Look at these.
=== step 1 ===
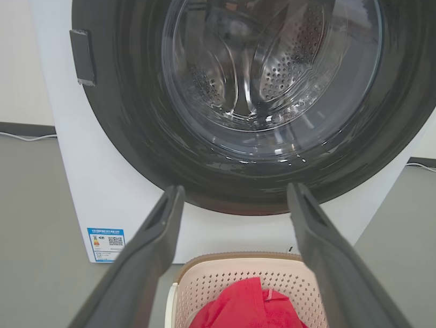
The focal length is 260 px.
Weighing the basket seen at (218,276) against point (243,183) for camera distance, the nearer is point (243,183).
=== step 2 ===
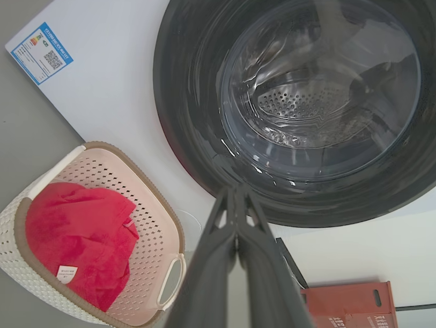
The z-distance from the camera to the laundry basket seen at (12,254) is 0.346 metres.
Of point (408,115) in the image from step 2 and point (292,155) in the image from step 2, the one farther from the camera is point (292,155) in the image from step 2.
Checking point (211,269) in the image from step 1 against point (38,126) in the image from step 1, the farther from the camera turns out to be point (38,126) in the image from step 1.
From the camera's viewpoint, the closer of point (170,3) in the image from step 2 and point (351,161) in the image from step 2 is point (170,3) in the image from step 2.
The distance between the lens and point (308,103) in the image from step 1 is 0.423 metres.
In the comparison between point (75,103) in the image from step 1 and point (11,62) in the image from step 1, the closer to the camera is point (75,103) in the image from step 1.
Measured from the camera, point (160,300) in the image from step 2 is 0.484 metres away.
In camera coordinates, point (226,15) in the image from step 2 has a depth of 0.338 metres.
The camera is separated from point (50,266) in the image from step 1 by 0.612 metres.
